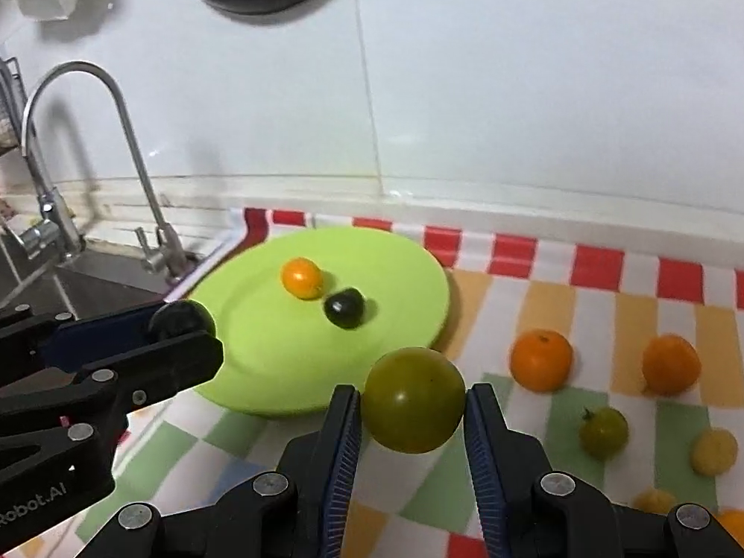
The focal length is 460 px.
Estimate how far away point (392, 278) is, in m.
0.373
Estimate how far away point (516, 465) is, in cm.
8.6
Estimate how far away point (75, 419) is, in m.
0.092
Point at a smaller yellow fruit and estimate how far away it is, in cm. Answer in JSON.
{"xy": [739, 523], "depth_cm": 15.6}
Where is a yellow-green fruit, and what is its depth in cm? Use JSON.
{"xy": [713, 452], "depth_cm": 19.9}
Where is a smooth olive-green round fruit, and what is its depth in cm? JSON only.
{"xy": [411, 401], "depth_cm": 11.3}
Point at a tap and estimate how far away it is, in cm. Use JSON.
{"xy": [167, 257], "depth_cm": 43.9}
